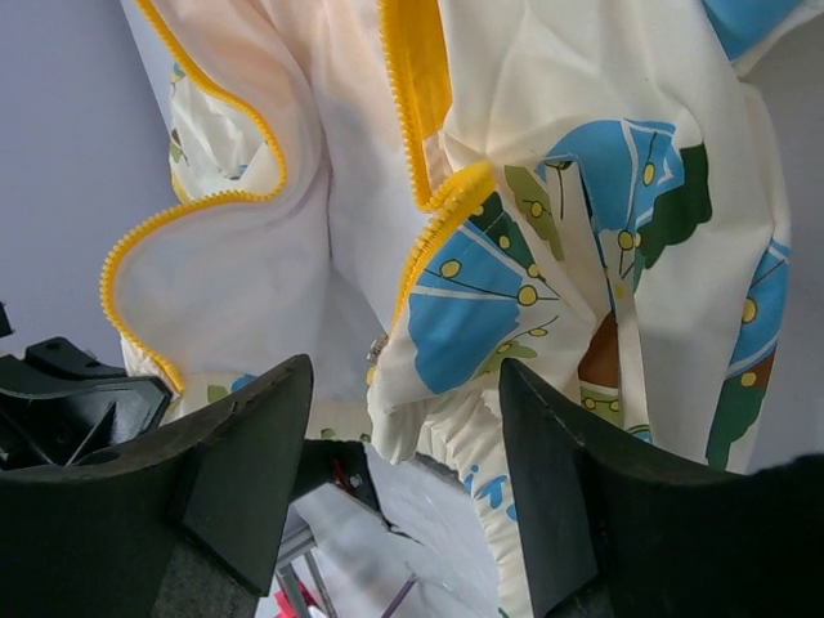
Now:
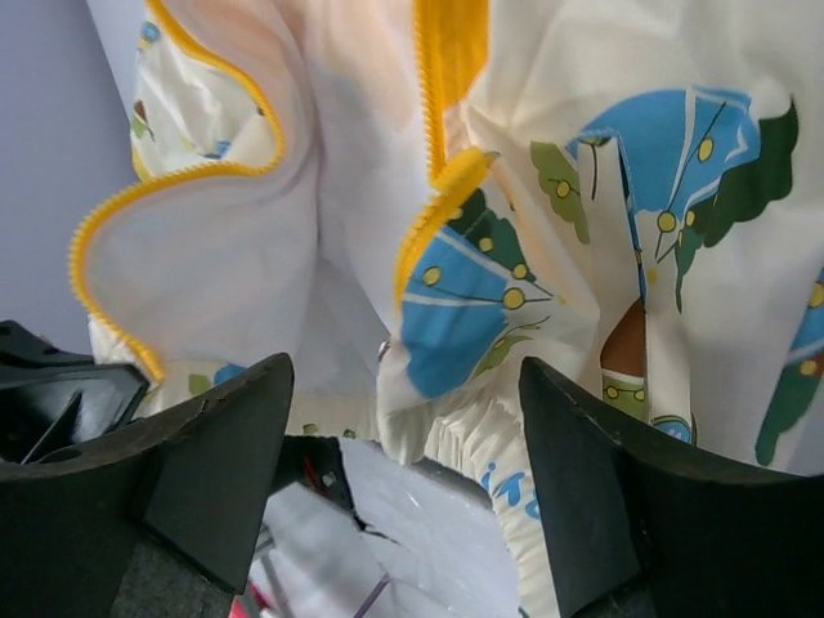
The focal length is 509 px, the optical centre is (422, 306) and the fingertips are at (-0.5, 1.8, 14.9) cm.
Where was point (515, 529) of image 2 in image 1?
[496, 531]
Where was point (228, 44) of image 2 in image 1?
[239, 80]
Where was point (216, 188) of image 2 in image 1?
[229, 214]
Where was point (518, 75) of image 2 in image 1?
[481, 107]
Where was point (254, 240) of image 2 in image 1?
[265, 259]
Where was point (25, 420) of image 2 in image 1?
[70, 426]
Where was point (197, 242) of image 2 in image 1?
[216, 261]
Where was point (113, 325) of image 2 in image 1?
[140, 342]
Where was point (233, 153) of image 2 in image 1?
[245, 180]
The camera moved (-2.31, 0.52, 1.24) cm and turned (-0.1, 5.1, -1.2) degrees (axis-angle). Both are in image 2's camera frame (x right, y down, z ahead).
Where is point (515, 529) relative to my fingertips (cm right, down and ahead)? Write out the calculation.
Match in image 1: (496, 531)
Lens distortion: small
Without the rotation = (496, 531) rotated by (0.1, -5.1, 1.2) degrees = (446, 529)
Parallax in x = 446 - 515 = -69 px
Pixels from centre = 446 - 422 = 24 px
Depth = (focal length * move right - pixels from centre * move ahead) / parallax = (509 * (-2.31) - 24 * 1.24) / (-69) = (-1175.79 - 29.76) / (-69) = -1205.55 / (-69) = 17.5 cm
Right of the camera = (x - centre x) * depth / focal length = (515 - 422) * 17.5 / 509 = 3.2 cm
Down from the camera = (y - centre y) * depth / focal length = (529 - 306) * 17.5 / 509 = 7.7 cm
Offset = (right, down, depth) - fingertips = (3.2, 7.7, 17.5) - (-0.5, 1.8, 14.9) = (3.7, 5.9, 2.6) cm
Between the fingers? no
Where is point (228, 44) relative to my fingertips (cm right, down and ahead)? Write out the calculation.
Match in image 1: (239, 80)
Lens distortion: small
Without the rotation = (239, 80) rotated by (0.1, -5.1, 1.2) degrees = (191, 66)
Parallax in x = 191 - 228 = -37 px
Pixels from centre = 191 - 422 = -231 px
Depth = (focal length * move right - pixels from centre * move ahead) / parallax = (509 * (-2.31) - (-231) * 1.24) / (-37) = (-1175.79 - (-286.44)) / (-37) = -889.35 / (-37) = 24.0 cm
Right of the camera ~ -9.2 cm
Down from the camera ~ -12.5 cm
Offset = (right, down, depth) - fingertips = (-9.2, -12.5, 24.0) - (-0.5, 1.8, 14.9) = (-8.7, -14.3, 9.1) cm
Between the fingers? no
